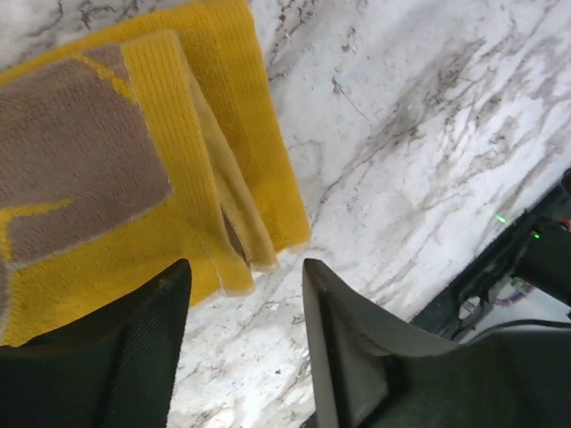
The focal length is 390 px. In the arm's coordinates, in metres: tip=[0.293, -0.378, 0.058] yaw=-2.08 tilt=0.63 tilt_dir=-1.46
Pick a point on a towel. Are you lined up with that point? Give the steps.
Towel: pixel (62, 178)
Where the gripper would land if lowered straight down: (228, 248)
Gap right in the image ≈ -0.054 m
Gap up in the image ≈ 0.045 m
Image right, in the arm's axes = (cos(yaw), sin(yaw)) = (cos(-2.08), sin(-2.08)) = (-0.487, -0.873)
Image up, in the arm's axes = (-sin(yaw), cos(yaw)) = (0.873, -0.487)
Move = gap right × image right + gap up × image up = -0.054 × (-0.487, -0.873) + 0.045 × (0.873, -0.487) = (0.066, 0.025) m
Goal = tip + move = (0.293, -0.378) + (0.066, 0.025) = (0.359, -0.353) m
Distance to move = √(0.066² + 0.025²) = 0.071 m
Lined up (within 0.02 m)? 0.071 ≥ 0.02, so no
